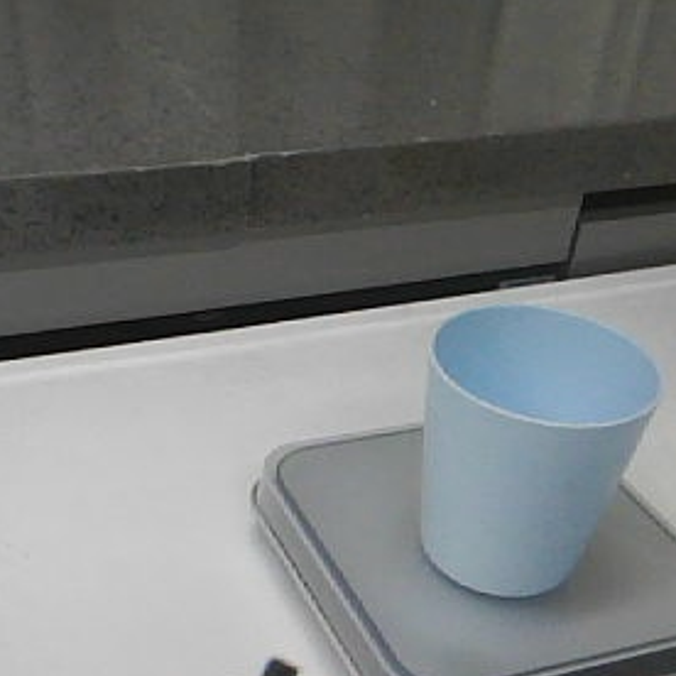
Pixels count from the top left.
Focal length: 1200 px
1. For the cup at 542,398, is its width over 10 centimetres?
no
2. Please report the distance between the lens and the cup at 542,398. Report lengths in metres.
0.430 metres
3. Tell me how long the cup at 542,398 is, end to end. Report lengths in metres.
0.101 metres
